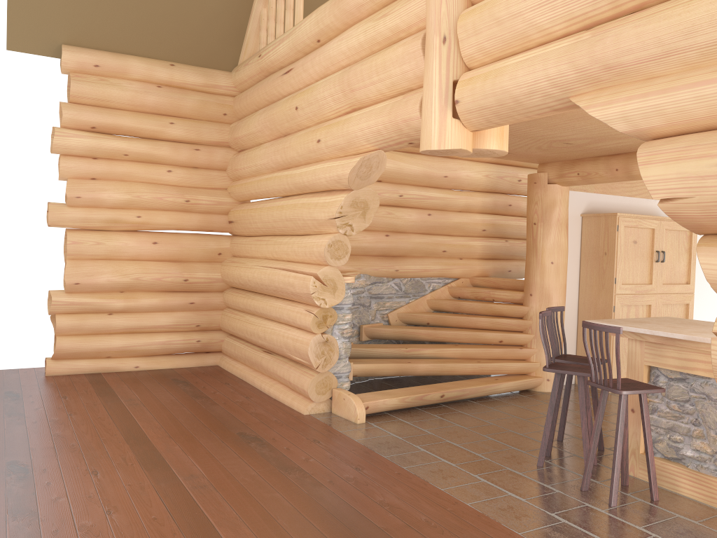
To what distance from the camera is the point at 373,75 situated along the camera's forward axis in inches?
223

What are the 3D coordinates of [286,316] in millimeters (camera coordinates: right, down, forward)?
(-852, 564, 7300)

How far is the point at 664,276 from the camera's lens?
8.85 meters

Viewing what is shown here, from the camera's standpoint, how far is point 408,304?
889cm

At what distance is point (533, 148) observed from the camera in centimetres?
717

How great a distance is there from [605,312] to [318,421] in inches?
170

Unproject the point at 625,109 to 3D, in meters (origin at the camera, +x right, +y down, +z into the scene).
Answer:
(1.46, -0.87, 3.39)

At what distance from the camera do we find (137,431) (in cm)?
596

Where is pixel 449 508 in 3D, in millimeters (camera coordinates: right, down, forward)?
(650, 1701, 4416)

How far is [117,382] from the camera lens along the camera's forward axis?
8.00m

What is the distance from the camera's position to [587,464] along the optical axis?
480cm

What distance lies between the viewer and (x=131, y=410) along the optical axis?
670cm

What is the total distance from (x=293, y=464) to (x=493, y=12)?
151 inches

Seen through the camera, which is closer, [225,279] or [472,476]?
[472,476]

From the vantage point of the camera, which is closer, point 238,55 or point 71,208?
point 71,208

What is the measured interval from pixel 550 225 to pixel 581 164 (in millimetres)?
898

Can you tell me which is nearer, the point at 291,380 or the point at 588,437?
the point at 588,437

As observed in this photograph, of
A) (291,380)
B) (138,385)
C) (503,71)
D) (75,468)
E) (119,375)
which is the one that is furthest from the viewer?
(119,375)

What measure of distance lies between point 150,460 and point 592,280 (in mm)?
6181

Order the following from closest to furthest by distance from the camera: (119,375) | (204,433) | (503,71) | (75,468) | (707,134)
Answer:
(707,134) → (503,71) → (75,468) → (204,433) → (119,375)

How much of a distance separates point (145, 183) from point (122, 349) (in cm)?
234

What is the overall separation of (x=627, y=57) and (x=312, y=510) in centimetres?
346

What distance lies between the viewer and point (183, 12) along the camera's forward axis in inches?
332
